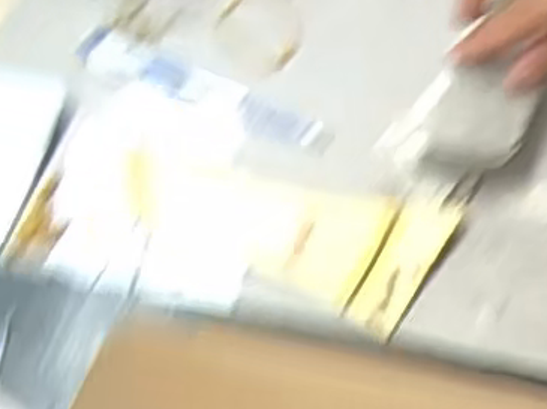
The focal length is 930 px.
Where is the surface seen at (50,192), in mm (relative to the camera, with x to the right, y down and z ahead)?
(-106, -6, 442)

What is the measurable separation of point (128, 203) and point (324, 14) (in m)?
0.145

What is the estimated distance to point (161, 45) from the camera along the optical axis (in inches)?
18.74

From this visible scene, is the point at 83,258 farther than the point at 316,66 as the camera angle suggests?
No

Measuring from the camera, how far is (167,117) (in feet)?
1.506

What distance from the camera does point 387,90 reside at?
0.454 m

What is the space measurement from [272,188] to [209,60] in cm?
8.0

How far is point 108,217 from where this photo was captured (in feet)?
1.425

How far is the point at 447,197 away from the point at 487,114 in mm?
42

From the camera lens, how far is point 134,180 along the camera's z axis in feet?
1.459

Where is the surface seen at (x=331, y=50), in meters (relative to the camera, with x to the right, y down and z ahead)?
(0.030, -0.079, 0.474)

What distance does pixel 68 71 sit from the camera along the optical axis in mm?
486

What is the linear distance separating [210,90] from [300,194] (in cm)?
7.2

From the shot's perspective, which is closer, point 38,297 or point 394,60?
point 38,297

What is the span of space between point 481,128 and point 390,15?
87 millimetres

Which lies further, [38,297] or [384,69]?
[384,69]

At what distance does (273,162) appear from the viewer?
1.483 ft

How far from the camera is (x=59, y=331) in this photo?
403 millimetres

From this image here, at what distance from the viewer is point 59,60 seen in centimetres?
49.2

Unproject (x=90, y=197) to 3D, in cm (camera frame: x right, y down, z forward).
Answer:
(-8.6, -0.4, 44.0)

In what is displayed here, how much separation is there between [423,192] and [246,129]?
0.305ft
